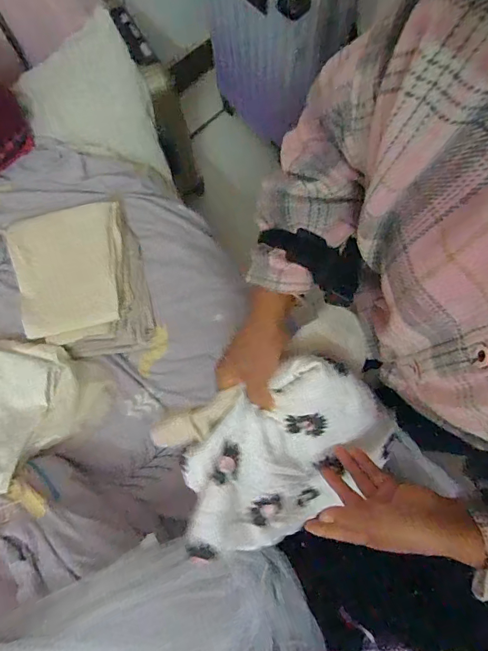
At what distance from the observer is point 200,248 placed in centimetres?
92.9

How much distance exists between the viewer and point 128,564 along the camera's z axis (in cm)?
61.8

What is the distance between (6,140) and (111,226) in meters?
0.369

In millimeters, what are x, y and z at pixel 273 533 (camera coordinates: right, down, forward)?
(38, 265, 517)

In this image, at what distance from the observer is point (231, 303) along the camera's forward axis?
88.8 centimetres

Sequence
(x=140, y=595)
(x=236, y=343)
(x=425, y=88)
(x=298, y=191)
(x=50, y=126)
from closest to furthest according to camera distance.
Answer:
1. (x=425, y=88)
2. (x=298, y=191)
3. (x=236, y=343)
4. (x=140, y=595)
5. (x=50, y=126)

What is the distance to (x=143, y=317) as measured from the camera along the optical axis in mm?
855

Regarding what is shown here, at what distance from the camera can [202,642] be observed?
21.31 inches

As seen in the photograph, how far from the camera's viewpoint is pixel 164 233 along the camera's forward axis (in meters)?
0.924

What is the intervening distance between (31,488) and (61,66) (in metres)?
0.909

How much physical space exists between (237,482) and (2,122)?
999 millimetres

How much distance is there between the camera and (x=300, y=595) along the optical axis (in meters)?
0.620

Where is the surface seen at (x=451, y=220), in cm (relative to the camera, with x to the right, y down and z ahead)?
(12.8, -6.4, 24.9)

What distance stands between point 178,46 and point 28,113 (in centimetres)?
72.2

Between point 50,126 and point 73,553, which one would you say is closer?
point 73,553

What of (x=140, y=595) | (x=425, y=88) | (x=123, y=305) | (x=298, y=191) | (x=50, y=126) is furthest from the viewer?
(x=50, y=126)

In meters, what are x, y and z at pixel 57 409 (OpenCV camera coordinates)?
(-0.370, 0.166, 0.804)

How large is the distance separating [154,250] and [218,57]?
1031 millimetres

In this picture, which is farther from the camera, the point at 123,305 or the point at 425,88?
the point at 123,305

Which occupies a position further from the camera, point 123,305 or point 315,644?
point 123,305

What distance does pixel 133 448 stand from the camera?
0.816 metres

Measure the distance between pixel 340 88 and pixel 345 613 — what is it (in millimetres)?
717

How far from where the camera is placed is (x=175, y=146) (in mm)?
1495
